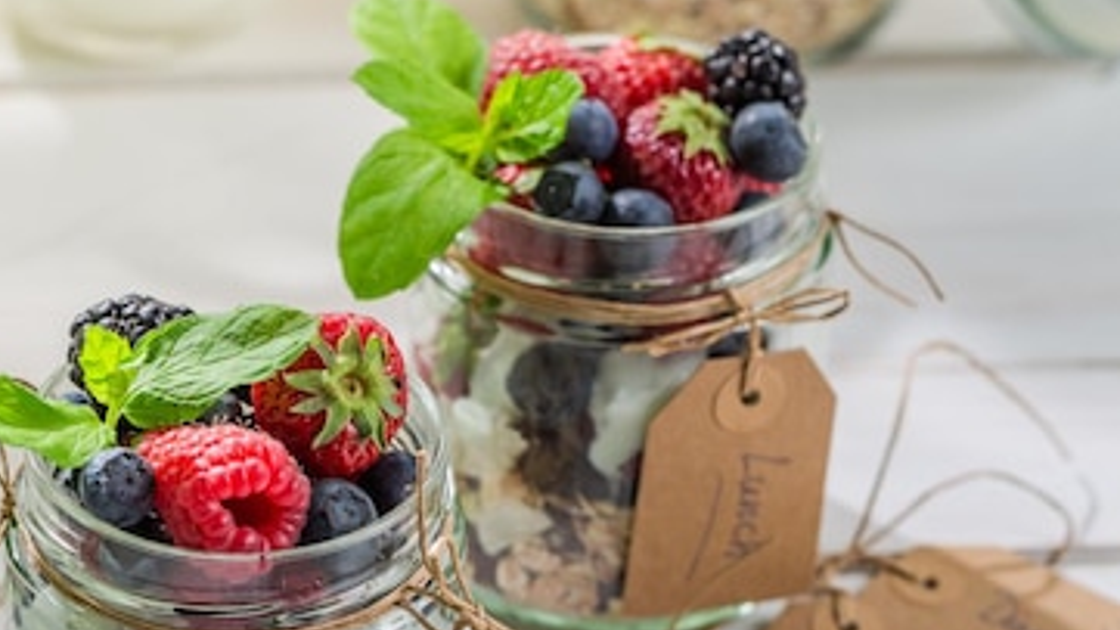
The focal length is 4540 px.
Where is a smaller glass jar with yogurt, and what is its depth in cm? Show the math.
Pixel: (600, 377)
Edges: (470, 575), (805, 122)
Apparent span = √((805 - 470)² + (575 - 122)²) = 563 px
Real span ≈ 11.3 cm
Depth = focal length · real span / apparent span = 4540 · 11.3 / 563 = 91.1 cm
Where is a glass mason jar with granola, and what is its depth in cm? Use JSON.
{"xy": [209, 619], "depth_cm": 81.3}
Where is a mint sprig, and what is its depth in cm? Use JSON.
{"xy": [138, 380], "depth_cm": 82.6}
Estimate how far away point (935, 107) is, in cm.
114.3
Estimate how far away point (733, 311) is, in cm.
90.4
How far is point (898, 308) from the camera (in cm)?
105.8
